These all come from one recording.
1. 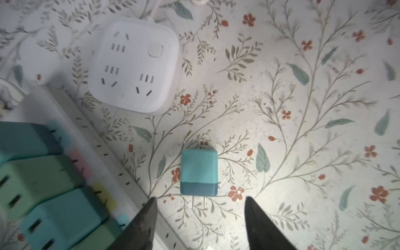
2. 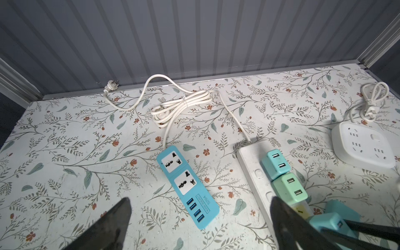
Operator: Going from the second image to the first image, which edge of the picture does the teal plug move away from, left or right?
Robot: Right
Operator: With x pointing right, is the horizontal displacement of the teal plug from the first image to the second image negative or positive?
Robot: Positive
